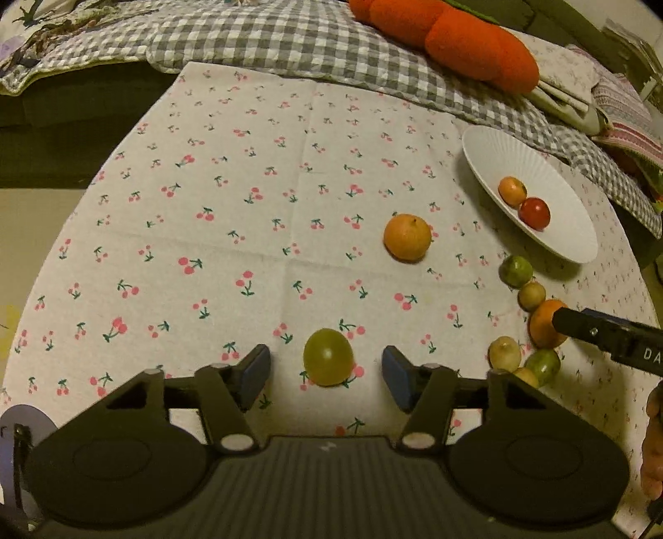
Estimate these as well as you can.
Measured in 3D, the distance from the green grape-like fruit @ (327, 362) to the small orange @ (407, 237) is eleven centimetres.
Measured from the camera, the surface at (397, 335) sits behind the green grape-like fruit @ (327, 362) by five centimetres.
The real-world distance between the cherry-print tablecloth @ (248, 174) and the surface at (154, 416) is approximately twenty-two centimetres.
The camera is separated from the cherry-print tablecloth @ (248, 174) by twenty-five centimetres.
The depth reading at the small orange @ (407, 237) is twenty-two centimetres.
